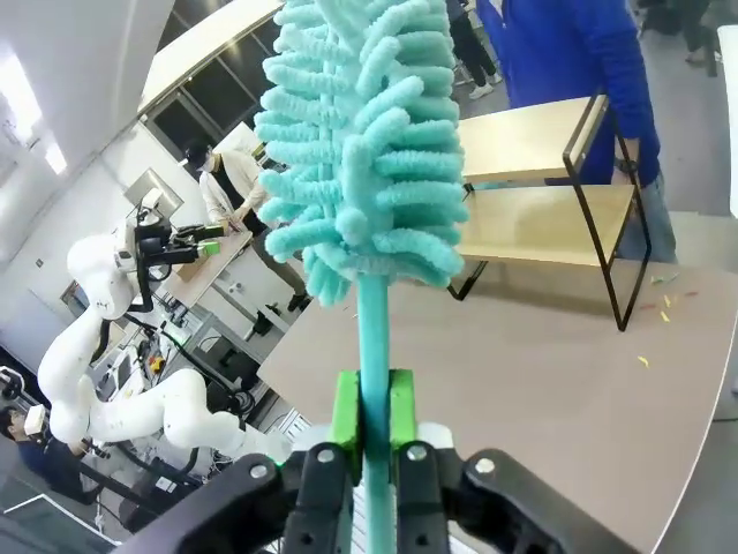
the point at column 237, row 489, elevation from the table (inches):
22.3
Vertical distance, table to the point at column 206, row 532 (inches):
22.5
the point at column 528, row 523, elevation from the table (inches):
20.9
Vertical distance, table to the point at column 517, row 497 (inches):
20.9
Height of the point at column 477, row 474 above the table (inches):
21.0
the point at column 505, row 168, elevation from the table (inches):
13.2
